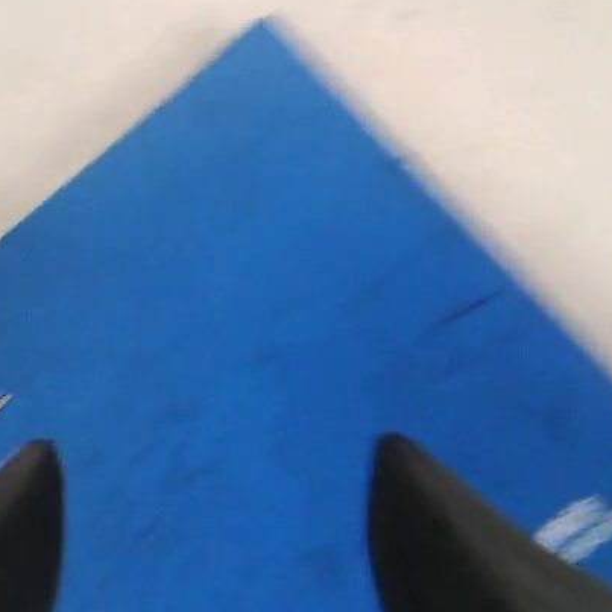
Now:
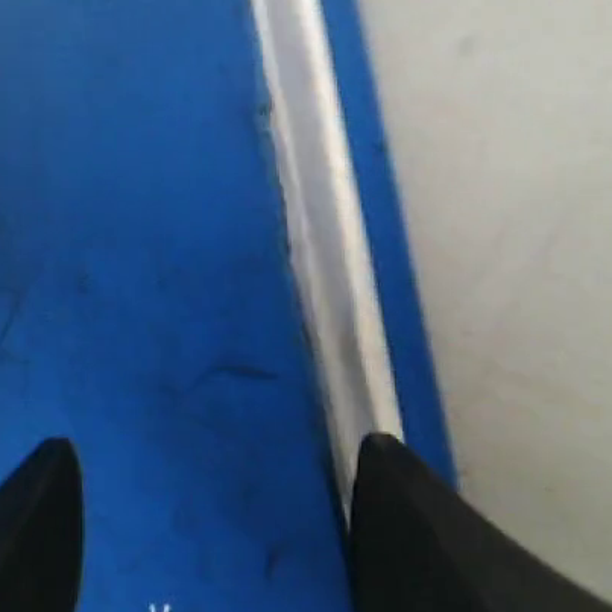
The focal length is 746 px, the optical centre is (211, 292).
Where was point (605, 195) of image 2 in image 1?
[523, 255]
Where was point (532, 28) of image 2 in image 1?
[471, 163]
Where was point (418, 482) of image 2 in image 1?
on the gripper
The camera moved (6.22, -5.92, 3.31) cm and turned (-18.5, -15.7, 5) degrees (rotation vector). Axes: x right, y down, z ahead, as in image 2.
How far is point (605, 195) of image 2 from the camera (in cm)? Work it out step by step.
Match in image 1: (523, 255)
Lens distortion: small
Corrected for the turn = (523, 255) rotated by (18.5, 15.7, -5) degrees = (829, -80)
Parallax in y = -80 - 195 = -275 px
Pixels from centre = -80 - 292 = -372 px
Depth = (focal length · move down - pixels from centre · move ahead) / parallax = (746 · (-5.92) - (-372) · 3.31) / (-275) = (-4416.32 - (-1231.32)) / (-275) = -3185 / (-275) = 11.6 cm
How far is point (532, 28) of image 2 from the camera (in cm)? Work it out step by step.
Match in image 1: (471, 163)
Lens distortion: small
Corrected for the turn = (471, 163) rotated by (18.5, 15.7, -5) degrees = (763, -200)
Parallax in x = 763 - 532 = 231 px
Pixels from centre = 763 - 211 = 552 px
Depth = (focal length · move right - pixels from centre · move ahead) / parallax = (746 · 6.22 - 552 · 3.31) / 231 = (4640.12 - 1827.12) / 231 = 2813 / 231 = 12.2 cm
